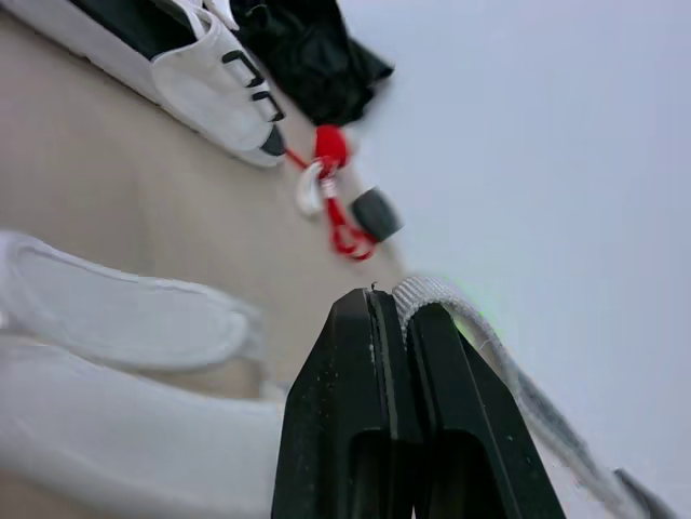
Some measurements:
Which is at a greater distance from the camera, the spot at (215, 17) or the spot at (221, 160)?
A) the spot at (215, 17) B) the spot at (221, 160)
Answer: B
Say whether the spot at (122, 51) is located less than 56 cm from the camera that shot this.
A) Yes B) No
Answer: A
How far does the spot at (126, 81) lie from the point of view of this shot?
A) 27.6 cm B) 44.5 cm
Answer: A
